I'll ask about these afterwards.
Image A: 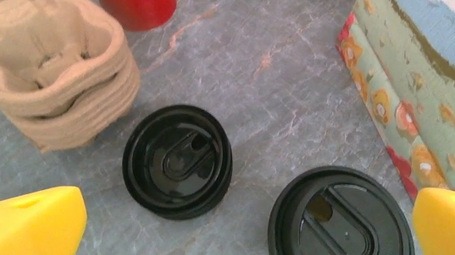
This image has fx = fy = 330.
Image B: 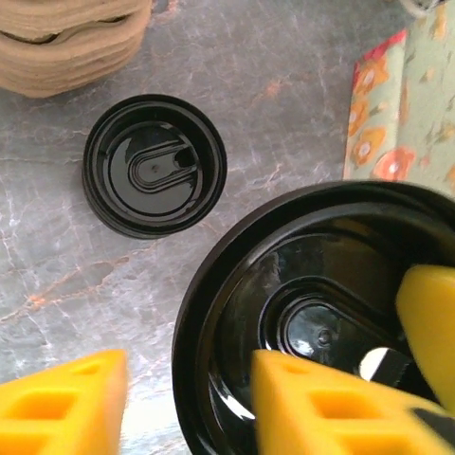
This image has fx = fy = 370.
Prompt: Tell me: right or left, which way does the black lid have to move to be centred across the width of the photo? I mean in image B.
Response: right

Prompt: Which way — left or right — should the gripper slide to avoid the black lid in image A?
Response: left

